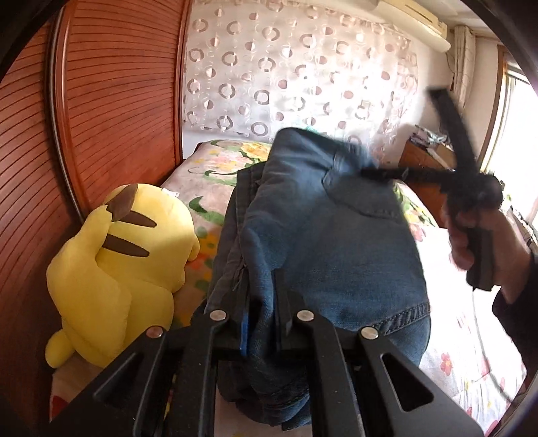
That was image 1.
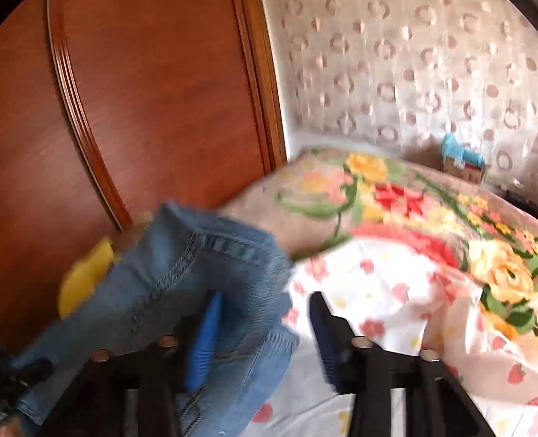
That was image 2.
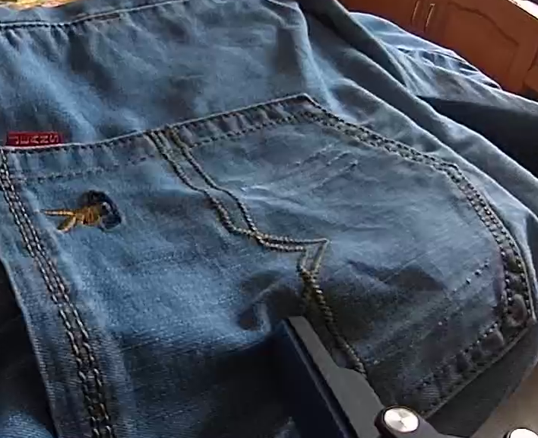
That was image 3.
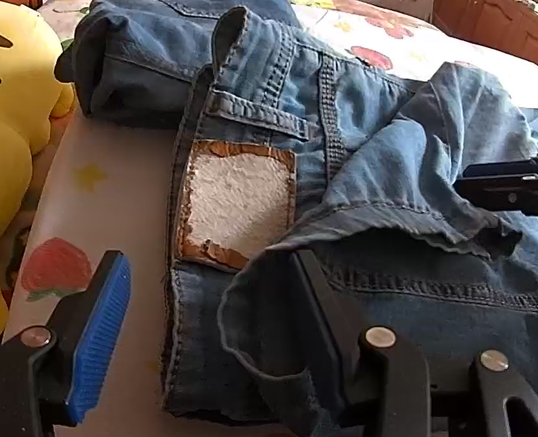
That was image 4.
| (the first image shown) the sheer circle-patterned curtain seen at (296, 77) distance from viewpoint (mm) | 1404 |
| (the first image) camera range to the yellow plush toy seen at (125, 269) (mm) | 278 |
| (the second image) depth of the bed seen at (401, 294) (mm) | 417 |
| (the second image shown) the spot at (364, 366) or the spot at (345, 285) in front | spot at (364, 366) |
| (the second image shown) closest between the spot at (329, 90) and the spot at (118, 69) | spot at (118, 69) |
